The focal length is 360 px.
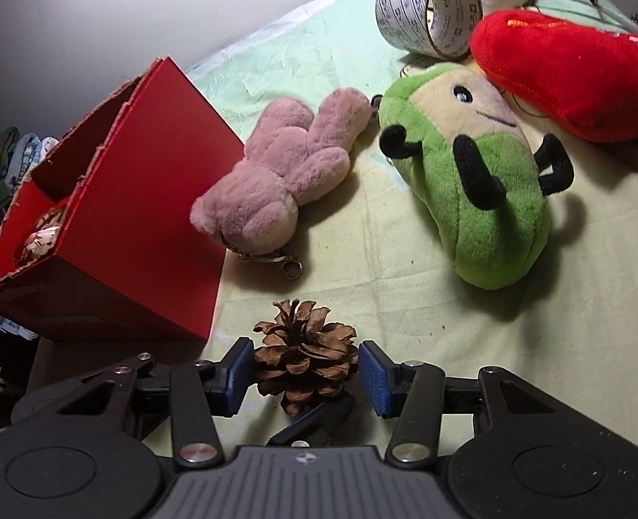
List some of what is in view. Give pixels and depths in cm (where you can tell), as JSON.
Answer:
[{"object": "red plush", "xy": [590, 73], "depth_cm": 13.1}, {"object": "open red box", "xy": [123, 215], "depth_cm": 19.5}, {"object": "tape roll", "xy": [430, 12]}, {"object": "brown pine cone", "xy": [305, 361], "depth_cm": 14.4}, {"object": "green plush", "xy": [469, 171], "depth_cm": 11.8}, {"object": "pink plush bunny", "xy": [288, 176], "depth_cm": 23.7}]

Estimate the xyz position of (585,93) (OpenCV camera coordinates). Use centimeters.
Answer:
(13.9, -8.5, 13.7)

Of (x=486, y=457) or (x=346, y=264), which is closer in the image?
(x=486, y=457)

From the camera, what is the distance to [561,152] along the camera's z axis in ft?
0.487

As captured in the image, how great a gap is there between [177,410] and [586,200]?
0.703 ft

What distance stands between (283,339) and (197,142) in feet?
0.626

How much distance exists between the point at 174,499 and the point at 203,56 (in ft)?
2.213

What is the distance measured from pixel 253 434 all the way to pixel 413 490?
170 mm

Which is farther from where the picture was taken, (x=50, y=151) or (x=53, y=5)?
(x=53, y=5)

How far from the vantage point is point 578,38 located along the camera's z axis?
0.134 m

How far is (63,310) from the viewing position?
8.98 inches

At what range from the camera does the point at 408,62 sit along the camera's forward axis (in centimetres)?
29.5

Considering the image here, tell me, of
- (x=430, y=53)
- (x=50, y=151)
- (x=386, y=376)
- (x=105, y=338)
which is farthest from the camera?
(x=50, y=151)

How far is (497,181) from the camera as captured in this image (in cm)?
11.9

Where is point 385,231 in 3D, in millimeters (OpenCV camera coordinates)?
(41, -17, 219)

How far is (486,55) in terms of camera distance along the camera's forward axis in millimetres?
196

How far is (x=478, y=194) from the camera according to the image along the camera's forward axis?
0.392 ft

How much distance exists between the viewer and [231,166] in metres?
0.308
